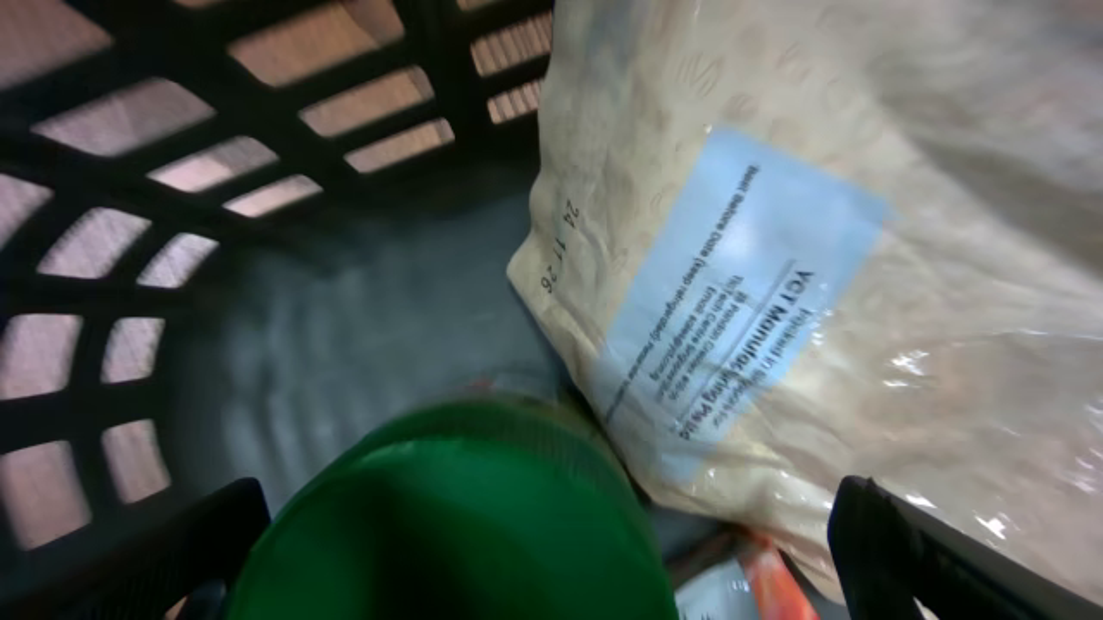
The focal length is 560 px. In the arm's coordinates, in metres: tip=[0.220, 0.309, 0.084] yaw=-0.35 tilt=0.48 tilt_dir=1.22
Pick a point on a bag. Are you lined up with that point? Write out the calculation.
Bag: pixel (805, 266)
Spot straight below the gripper: (547, 508)
Gap right in the picture: about 0.043 m
Gap up in the picture: about 0.042 m
Picture right, in the arm's axes = (cos(yaw), sin(yaw)) = (cos(-0.35), sin(-0.35)) = (0.939, -0.343)
Picture up, in the arm's axes = (-sin(yaw), cos(yaw)) = (0.343, 0.939)
Move = gap right * picture right + gap up * picture up = 0.043 * (0.939, -0.343) + 0.042 * (0.343, 0.939) = (0.055, 0.025) m
Target = tip + move = (0.220, 0.309) + (0.055, 0.025) = (0.275, 0.334) m
Length of the move = sqrt(0.055^2 + 0.025^2) = 0.060 m
Lined up (within 0.02 m)? 0.060 >= 0.02, so no
